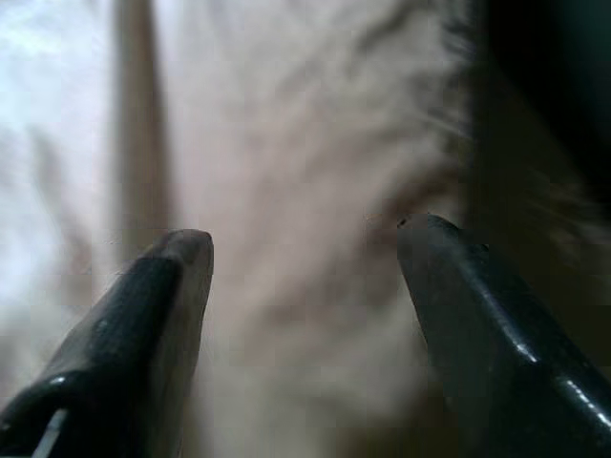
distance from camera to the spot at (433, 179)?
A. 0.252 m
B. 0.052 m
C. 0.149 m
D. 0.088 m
C
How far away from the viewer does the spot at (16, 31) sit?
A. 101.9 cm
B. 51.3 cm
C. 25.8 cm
C
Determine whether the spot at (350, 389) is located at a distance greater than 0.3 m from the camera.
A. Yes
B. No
B
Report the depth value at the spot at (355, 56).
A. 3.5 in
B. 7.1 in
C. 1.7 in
B
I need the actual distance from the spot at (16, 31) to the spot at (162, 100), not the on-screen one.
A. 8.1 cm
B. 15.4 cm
B
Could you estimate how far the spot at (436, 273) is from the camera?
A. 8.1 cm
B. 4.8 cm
A
